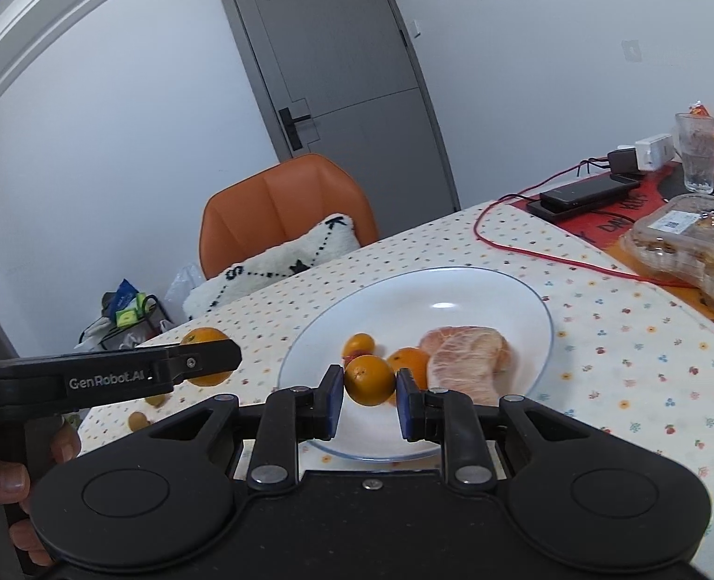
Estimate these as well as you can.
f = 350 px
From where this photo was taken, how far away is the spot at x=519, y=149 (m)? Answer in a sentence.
The depth is 1.16 metres.
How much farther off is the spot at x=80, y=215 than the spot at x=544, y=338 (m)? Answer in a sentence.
The spot at x=80, y=215 sits 1.40 metres further back.
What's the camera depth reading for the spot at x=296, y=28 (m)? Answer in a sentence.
It's roughly 1.45 metres from the lens.
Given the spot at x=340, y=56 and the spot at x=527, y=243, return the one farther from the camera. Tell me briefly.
The spot at x=340, y=56, I'd say.
